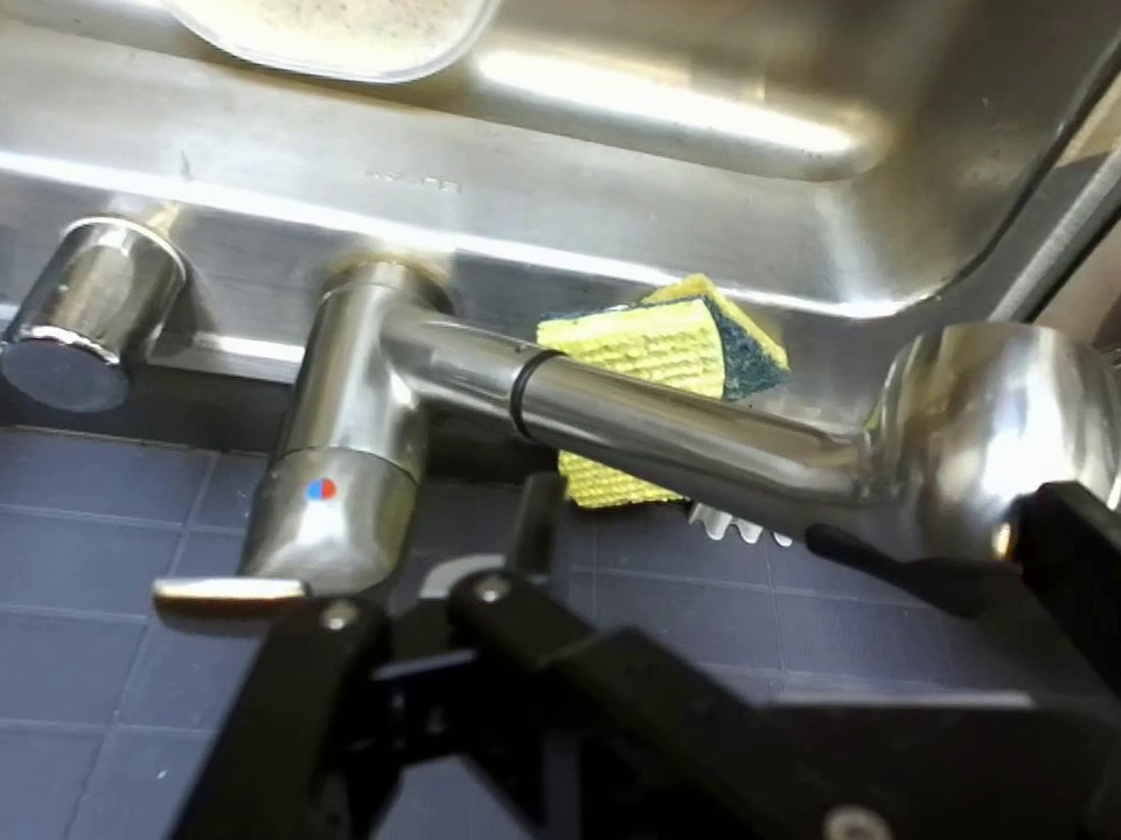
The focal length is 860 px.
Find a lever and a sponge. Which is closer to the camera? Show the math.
Lever: pixel (229, 592), depth ≈ 16.7 cm
Sponge: pixel (646, 341), depth ≈ 33.3 cm
Compare the depths: 16.7 < 33.3
Answer: lever
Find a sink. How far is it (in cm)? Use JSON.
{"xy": [306, 151], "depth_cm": 35.5}
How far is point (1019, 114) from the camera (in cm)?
33.6
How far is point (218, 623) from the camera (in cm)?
17.0
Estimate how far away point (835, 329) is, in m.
0.385
